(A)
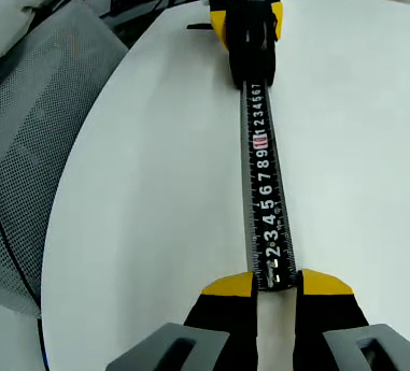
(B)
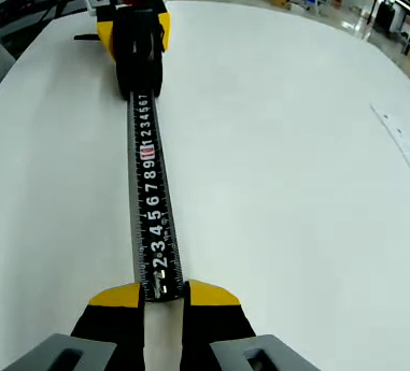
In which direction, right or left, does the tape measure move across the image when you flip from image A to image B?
Left
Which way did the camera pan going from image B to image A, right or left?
Left
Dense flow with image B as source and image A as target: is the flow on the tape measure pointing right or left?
Right
